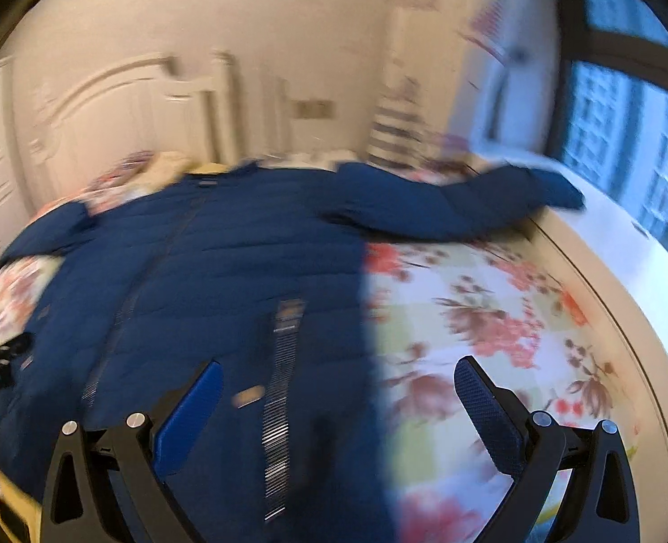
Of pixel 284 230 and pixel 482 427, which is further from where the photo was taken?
pixel 284 230

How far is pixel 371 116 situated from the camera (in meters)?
1.098

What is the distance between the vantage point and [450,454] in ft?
0.516

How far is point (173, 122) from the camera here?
1.001m

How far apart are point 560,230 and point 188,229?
528 mm

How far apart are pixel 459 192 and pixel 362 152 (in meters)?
0.910

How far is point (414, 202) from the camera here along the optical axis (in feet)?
1.220

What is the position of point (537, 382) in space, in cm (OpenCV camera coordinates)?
(18.7, 10.0, 18.9)

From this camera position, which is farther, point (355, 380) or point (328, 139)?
point (328, 139)

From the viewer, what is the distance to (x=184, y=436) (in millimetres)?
66

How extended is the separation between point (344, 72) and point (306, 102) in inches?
8.40

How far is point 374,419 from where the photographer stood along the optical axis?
167 millimetres

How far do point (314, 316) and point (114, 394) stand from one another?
195mm

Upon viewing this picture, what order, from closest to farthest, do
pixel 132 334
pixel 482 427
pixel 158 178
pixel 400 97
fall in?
pixel 482 427 < pixel 132 334 < pixel 400 97 < pixel 158 178

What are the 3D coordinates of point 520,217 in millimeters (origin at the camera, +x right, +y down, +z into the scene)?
(270, -83, 333)

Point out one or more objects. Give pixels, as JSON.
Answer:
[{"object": "window", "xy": [629, 145]}]

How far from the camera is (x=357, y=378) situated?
0.187 m

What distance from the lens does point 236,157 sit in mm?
1152
